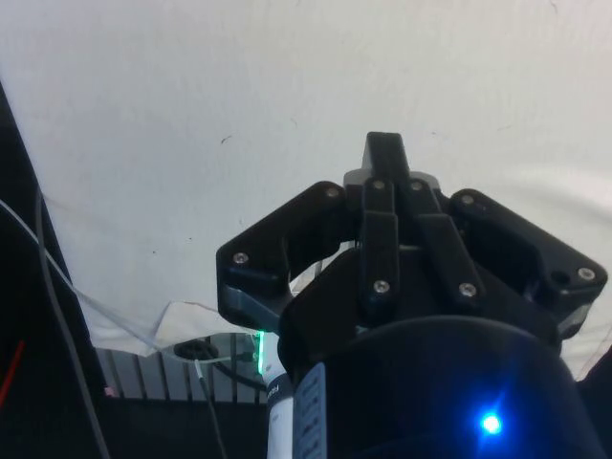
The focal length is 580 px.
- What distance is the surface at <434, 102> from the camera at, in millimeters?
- 605 mm
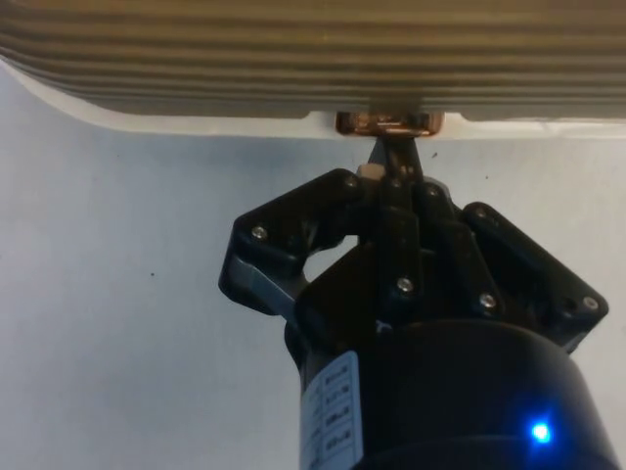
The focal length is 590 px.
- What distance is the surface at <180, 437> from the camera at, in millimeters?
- 510 mm
